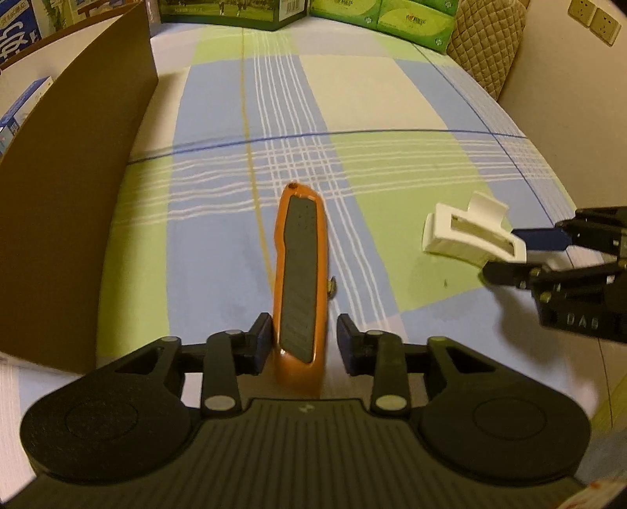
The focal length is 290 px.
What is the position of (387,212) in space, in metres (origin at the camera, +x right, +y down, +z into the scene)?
(0.062, -0.028, 0.218)

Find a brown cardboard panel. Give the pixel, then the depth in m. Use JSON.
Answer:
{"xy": [66, 188], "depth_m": 0.129}

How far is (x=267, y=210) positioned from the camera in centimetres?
21.0

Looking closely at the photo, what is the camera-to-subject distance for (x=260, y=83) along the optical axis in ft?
0.952

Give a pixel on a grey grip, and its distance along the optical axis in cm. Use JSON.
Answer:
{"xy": [301, 269], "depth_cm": 16.9}

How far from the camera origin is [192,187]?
215 millimetres

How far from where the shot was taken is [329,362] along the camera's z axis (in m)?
0.162

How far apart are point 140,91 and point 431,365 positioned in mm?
332

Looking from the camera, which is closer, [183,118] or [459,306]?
[459,306]

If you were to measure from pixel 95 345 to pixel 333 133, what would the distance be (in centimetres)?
26.0

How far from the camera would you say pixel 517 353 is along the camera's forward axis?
0.167 m

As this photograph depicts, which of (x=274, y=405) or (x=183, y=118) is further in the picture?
(x=183, y=118)

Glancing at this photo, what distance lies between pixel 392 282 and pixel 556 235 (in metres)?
0.138

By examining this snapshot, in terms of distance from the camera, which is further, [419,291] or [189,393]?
[419,291]

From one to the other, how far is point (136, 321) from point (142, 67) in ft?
0.835

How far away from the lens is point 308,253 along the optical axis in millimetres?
175

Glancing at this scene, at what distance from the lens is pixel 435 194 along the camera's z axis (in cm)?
23.3

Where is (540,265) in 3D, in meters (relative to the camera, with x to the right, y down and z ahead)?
(0.146, 0.011, 0.140)

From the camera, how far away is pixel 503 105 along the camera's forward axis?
2.362 ft
